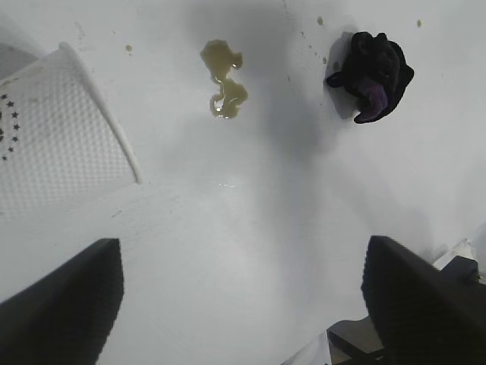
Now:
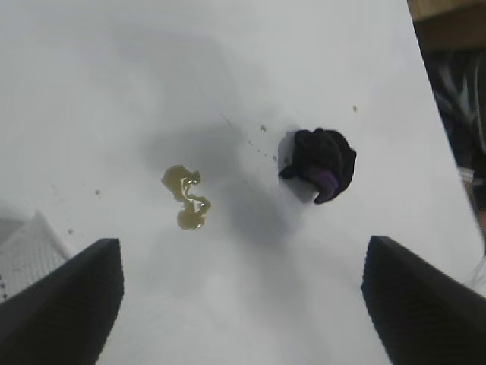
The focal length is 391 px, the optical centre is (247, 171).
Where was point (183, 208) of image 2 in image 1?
[218, 92]
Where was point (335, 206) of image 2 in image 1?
[374, 129]
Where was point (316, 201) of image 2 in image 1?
[356, 119]
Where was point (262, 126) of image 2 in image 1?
[319, 18]
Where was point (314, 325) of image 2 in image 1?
[324, 245]
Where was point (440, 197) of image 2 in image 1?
[474, 146]
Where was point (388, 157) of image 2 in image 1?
[437, 90]
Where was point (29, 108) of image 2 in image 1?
out of view
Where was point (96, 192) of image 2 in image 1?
[127, 47]
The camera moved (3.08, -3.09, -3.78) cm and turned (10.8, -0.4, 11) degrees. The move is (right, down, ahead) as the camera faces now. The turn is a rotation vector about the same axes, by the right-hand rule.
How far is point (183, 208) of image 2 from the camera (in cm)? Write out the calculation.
Same point in image 1: (218, 92)
Lens distortion: small
Without the rotation = (218, 92) rotated by (-10.8, 0.4, -11) degrees = (214, 173)
Disparity in y = 173 − 208 = -35 px
Pixels from centre = 173 − 171 = 2 px
Depth = (focal length × move down − pixels from centre × move ahead) ÷ disparity = (391 × (-3.09) − 2 × (-3.78)) ÷ (-35) = (-1208.19 − (-7.56)) ÷ (-35) = -1200.63 ÷ (-35) = 34.3 cm
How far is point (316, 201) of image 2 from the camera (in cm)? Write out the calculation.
Same point in image 1: (356, 119)
Lens distortion: small
Without the rotation = (356, 119) rotated by (-10.8, 0.4, -11) degrees = (353, 173)
Disparity in x = 353 − 316 = 37 px
Pixels from centre = 353 − 247 = 106 px
Depth = (focal length × move right − pixels from centre × move ahead) ÷ disparity = (391 × 3.08 − 106 × (-3.78)) ÷ 37 = (1204.28 − (-400.68)) ÷ 37 = 1604.96 ÷ 37 = 43.4 cm
